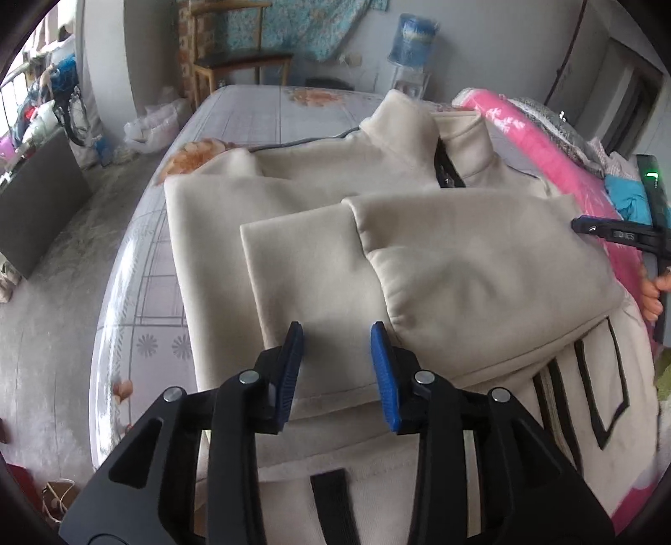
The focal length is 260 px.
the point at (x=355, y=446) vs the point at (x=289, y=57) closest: the point at (x=355, y=446)
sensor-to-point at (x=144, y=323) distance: 0.119 m
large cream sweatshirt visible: yes
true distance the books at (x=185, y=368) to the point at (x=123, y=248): books not found
